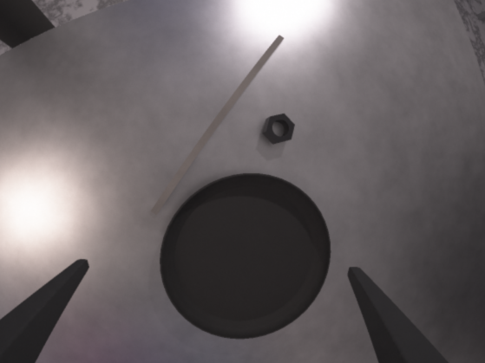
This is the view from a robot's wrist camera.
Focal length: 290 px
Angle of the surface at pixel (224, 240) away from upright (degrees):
90
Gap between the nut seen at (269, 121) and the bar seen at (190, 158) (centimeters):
4
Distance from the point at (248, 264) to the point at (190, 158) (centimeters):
14
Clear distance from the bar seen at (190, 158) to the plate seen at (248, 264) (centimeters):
2
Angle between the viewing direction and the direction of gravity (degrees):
12
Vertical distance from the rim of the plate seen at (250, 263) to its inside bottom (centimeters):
2
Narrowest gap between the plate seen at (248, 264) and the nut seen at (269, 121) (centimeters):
4
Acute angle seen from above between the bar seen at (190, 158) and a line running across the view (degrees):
55
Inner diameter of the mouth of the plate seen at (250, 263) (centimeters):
20
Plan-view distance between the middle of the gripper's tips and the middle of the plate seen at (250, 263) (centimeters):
9
